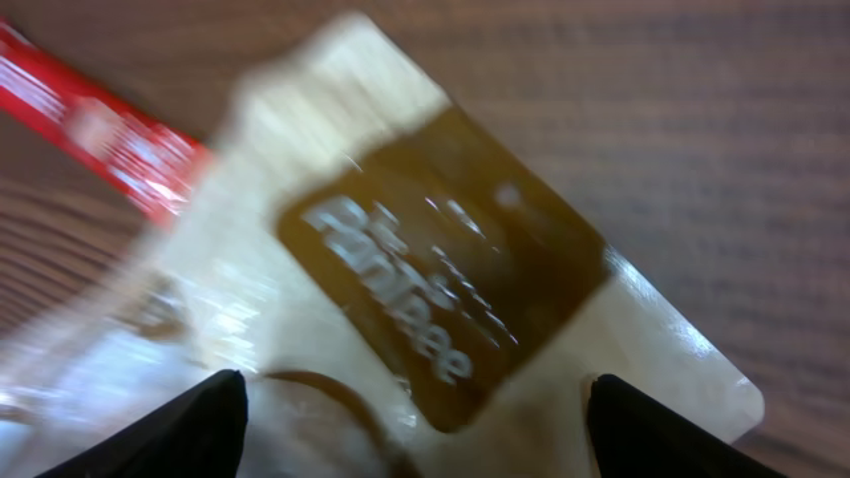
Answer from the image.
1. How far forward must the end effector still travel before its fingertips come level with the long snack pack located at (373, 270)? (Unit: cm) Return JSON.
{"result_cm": 2.1}
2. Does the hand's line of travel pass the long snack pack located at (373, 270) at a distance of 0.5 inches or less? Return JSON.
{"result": false}
